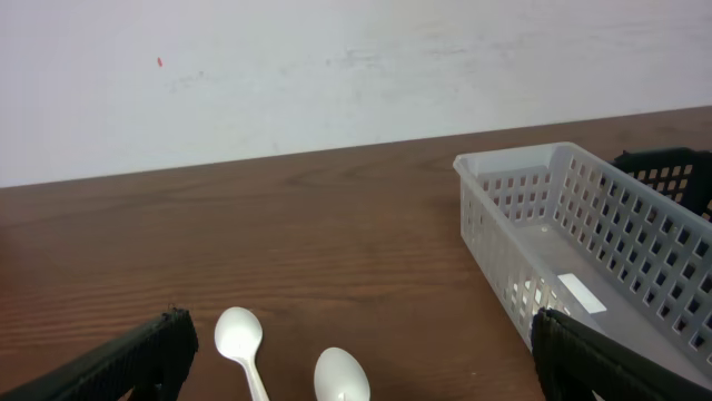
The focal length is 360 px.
(1) When adding a border on one side to centre the white basket seen at column 562, row 217, which side is left without a border, left or right? Format: JSON
Solution: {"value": "left"}
(2) Turn this picture through a half turn: is the black basket seen at column 673, row 168 then on the right or left of it? Format: JSON
Solution: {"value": "left"}
